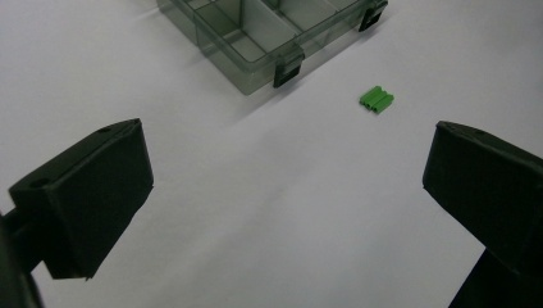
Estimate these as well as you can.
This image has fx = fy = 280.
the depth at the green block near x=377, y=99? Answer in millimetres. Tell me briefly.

I'd estimate 240 mm.

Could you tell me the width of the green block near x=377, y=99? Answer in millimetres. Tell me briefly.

21 mm

